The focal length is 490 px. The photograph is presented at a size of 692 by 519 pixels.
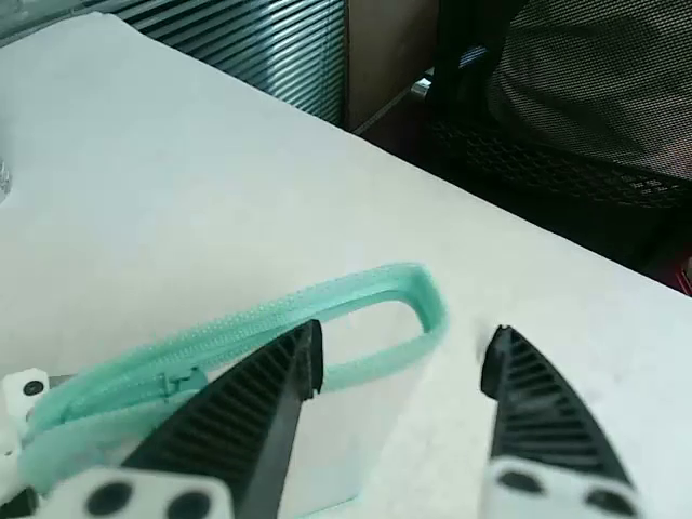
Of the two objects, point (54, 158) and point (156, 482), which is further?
point (54, 158)

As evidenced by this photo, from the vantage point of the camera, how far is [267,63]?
96.2 centimetres

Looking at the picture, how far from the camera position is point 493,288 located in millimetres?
434

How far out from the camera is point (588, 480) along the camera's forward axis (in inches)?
3.27

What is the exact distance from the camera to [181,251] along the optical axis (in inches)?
17.19

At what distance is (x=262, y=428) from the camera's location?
0.303 feet

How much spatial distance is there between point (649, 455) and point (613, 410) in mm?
37

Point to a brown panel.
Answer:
(390, 54)

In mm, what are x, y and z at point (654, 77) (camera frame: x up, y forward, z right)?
(211, 591, 379)

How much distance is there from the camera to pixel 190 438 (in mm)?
87

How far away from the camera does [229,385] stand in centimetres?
10.4

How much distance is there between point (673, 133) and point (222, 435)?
72.6cm

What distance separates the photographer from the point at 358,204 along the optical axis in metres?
0.49

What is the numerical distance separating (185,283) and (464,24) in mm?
563

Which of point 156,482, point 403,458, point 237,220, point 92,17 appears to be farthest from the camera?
point 92,17

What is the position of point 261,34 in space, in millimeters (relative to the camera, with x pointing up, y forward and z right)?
(403, 911, -145)
